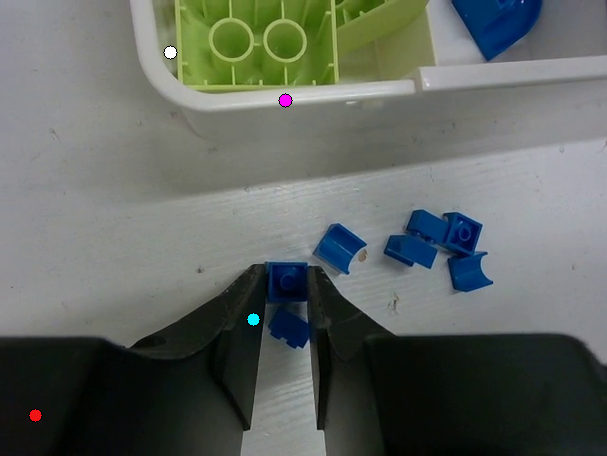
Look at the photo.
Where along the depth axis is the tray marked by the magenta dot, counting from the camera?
Around 3.8 in.
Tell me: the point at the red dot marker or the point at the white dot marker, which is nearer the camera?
I'd say the point at the red dot marker.
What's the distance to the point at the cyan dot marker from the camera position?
Around 4.2 in.
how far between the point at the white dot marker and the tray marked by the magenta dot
That's roughly 1.5 in.
